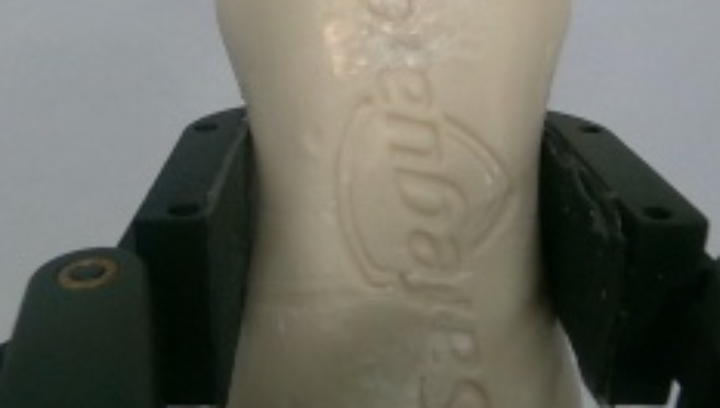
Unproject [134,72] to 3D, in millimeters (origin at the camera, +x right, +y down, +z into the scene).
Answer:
(-59, -34, 173)

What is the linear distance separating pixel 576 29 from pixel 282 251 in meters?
0.143

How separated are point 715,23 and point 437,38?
0.161 m

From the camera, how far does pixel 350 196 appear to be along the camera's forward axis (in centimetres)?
7.7

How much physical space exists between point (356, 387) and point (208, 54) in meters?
0.123

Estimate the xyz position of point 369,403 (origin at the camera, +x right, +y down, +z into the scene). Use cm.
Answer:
(0.1, 2.3, 7.8)

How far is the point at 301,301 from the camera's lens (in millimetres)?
79

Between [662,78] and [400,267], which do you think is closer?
[400,267]

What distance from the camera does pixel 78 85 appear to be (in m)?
0.171

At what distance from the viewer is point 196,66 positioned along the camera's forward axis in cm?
17.6

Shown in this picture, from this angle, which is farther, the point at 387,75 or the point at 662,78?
the point at 662,78

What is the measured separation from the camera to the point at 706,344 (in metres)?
0.071

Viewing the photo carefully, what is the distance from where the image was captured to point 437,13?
75 millimetres

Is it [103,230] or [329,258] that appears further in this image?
[103,230]

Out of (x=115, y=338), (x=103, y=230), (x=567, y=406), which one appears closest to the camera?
(x=115, y=338)

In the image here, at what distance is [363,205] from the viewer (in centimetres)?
7.7

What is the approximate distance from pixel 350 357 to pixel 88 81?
4.97 inches

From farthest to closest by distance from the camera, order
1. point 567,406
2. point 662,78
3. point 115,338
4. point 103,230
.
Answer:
1. point 662,78
2. point 103,230
3. point 567,406
4. point 115,338

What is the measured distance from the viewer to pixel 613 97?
191 mm

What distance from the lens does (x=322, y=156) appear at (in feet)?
0.253

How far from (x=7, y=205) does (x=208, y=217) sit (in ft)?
0.379

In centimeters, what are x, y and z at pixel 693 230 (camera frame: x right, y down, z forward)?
(3.5, 0.3, 7.1)

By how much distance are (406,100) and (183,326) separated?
0.117ft
